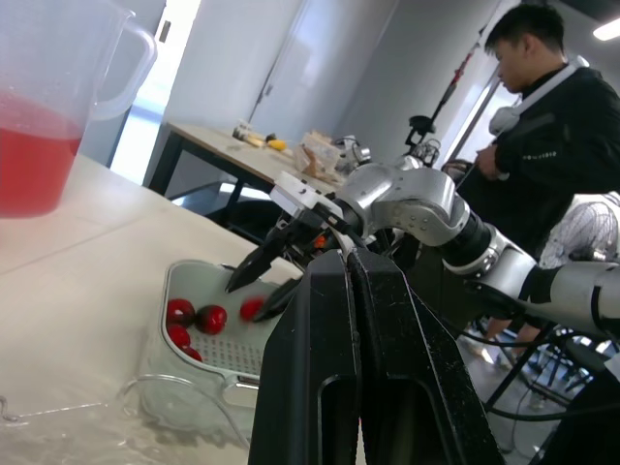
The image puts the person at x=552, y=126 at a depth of 36 inches.
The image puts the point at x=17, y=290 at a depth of 13 inches.
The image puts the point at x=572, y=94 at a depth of 37 inches.
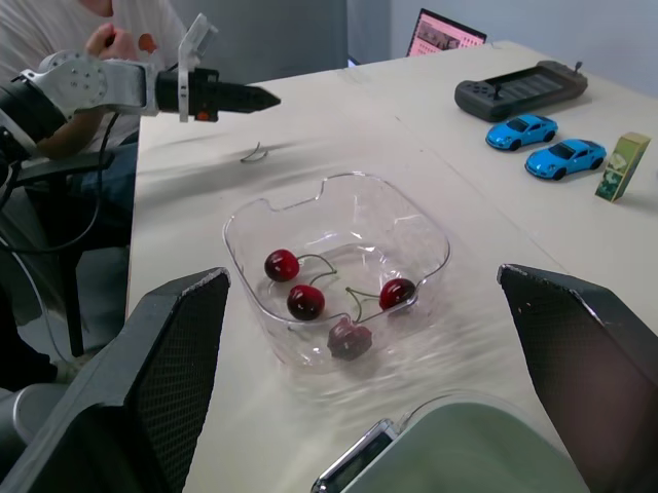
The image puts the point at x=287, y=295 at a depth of 14 inches.
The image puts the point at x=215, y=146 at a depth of 23 inches.
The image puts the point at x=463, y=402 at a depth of 7 inches.
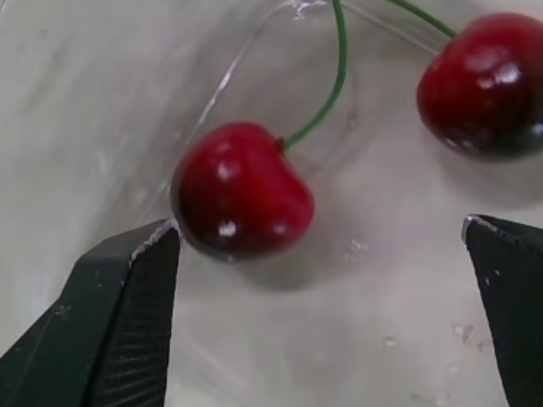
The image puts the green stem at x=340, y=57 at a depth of 5 inches.
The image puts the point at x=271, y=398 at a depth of 6 inches.
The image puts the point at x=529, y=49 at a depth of 5 inches.
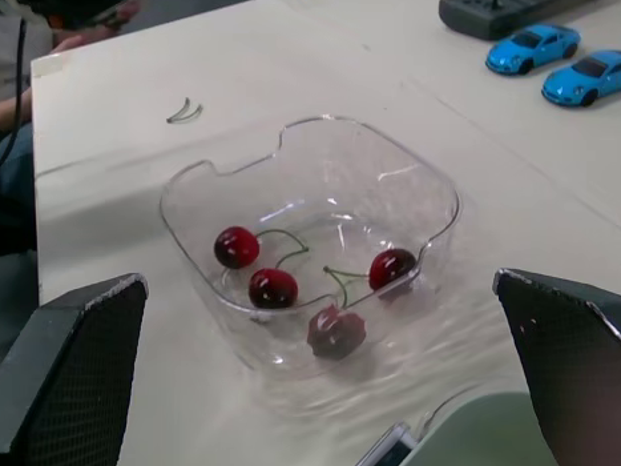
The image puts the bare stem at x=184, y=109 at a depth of 22 inches.
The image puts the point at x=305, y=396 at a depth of 11 inches.
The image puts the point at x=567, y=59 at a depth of 22 inches.
